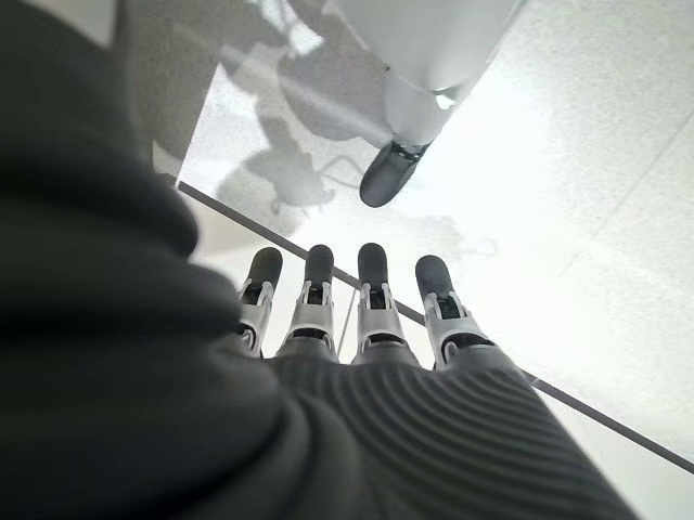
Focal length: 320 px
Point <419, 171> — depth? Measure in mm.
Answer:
approx. 518 millimetres
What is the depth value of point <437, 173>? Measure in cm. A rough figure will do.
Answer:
approx. 51 centimetres
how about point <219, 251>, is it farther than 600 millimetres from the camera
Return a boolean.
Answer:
false
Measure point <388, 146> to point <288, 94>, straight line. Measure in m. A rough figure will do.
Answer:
approx. 0.18 metres
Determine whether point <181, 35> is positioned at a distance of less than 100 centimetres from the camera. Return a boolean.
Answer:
true
